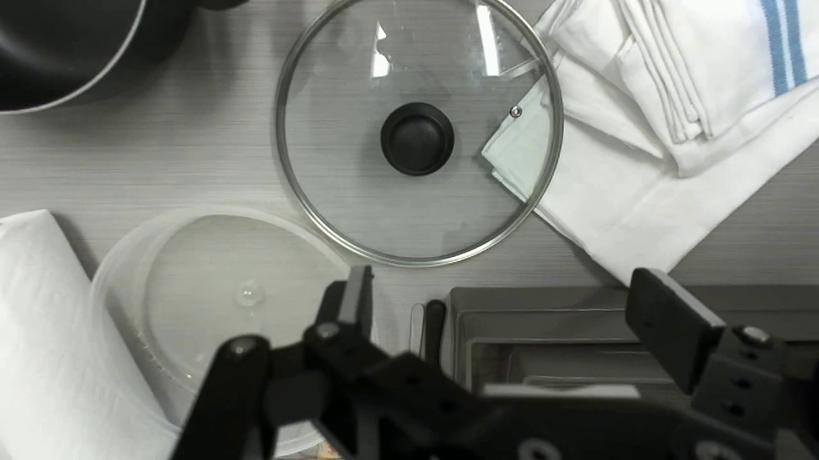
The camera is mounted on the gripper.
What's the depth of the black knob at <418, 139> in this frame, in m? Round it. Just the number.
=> 0.37
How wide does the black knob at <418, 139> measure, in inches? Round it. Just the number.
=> 2
